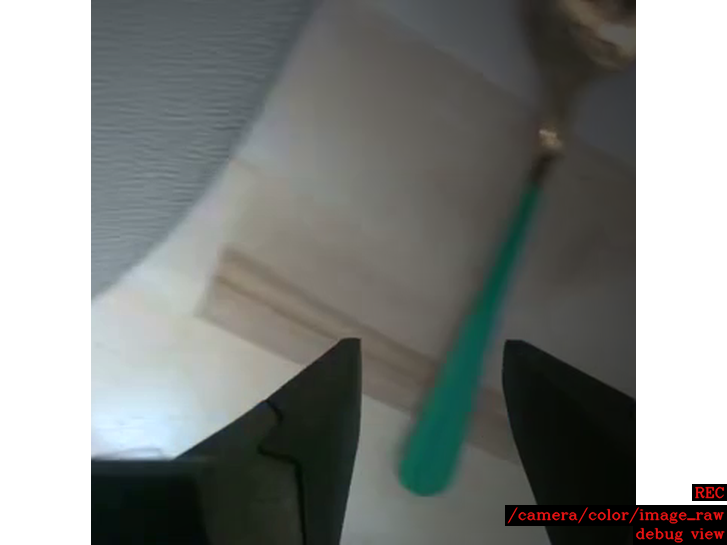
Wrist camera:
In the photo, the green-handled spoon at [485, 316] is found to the right of the gripper.
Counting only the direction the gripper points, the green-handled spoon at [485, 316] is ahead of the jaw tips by 2 cm.
